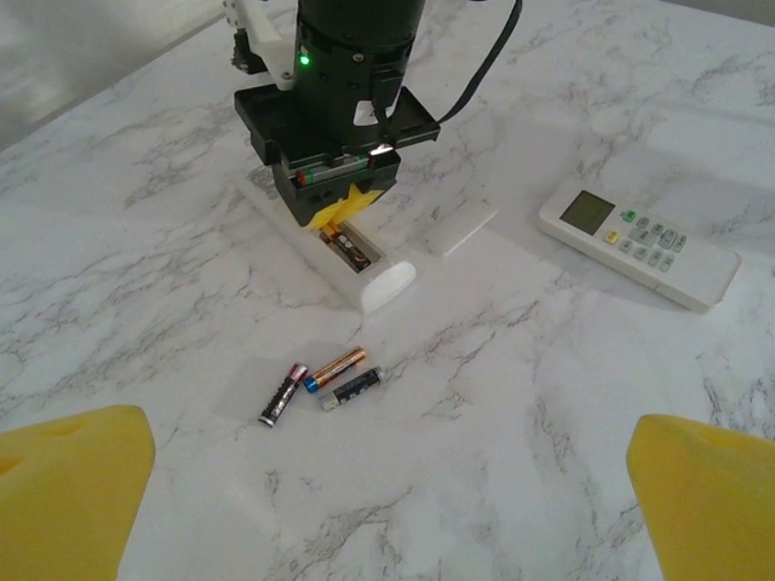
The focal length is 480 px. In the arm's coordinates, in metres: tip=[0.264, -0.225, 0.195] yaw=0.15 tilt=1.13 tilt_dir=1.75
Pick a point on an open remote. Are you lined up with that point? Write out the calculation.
Open remote: pixel (363, 272)
Going straight down, the gripper lands at: (411, 547)
Gap right in the image ≈ -0.029 m
Gap up in the image ≈ 0.161 m
Image right, in the arm's axes = (cos(yaw), sin(yaw)) = (cos(0.15), sin(0.15)) = (0.989, 0.149)
Image up, in the arm's axes = (-sin(yaw), cos(yaw)) = (-0.149, 0.989)
Move = gap right × image right + gap up × image up = -0.029 × (0.989, 0.149) + 0.161 × (-0.149, 0.989) = (-0.053, 0.155) m
Target = tip + move = (0.264, -0.225) + (-0.053, 0.155) = (0.211, -0.070) m
Length of the move = √((-0.053)² + 0.155²) = 0.164 m
Lined up (within 0.02 m)? 0.164 ≥ 0.02, so no
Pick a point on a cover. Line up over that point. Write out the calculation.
Cover: pixel (454, 228)
Going straight down, the gripper lands at: (411, 547)
Gap right in the image ≈ 0.036 m
Gap up in the image ≈ 0.215 m
Image right, in the arm's axes = (cos(yaw), sin(yaw)) = (cos(0.15), sin(0.15)) = (0.989, 0.149)
Image up, in the arm's axes = (-sin(yaw), cos(yaw)) = (-0.149, 0.989)
Move = gap right × image right + gap up × image up = 0.036 × (0.989, 0.149) + 0.215 × (-0.149, 0.989) = (0.004, 0.218) m
Target = tip + move = (0.264, -0.225) + (0.004, 0.218) = (0.268, -0.007) m
Length of the move = √(0.004² + 0.218²) = 0.218 m
Lined up before moving (within 0.02 m)? 0.218 ≥ 0.02, so no
